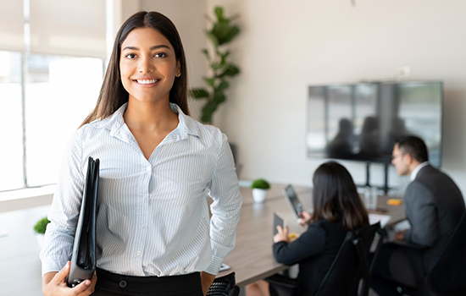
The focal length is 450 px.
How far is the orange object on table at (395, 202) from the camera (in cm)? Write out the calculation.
Endpoints: (386, 201), (402, 202)
True size ≈ 12.7 cm
Size in the image = √((402 − 386)² + (202 − 201)²) = 16 px
Distance = focal length × true size ÷ size in the image = 450 × 12.7 ÷ 16 = 357.2 cm
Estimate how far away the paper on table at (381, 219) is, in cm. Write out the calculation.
Endpoints: (368, 216), (390, 218)
True size ≈ 15.0 cm
Size in the image = √((390 − 368)² + (218 − 216)²) = 22 px
Distance = focal length × true size ÷ size in the image = 450 × 15.0 ÷ 22 = 306.8 cm
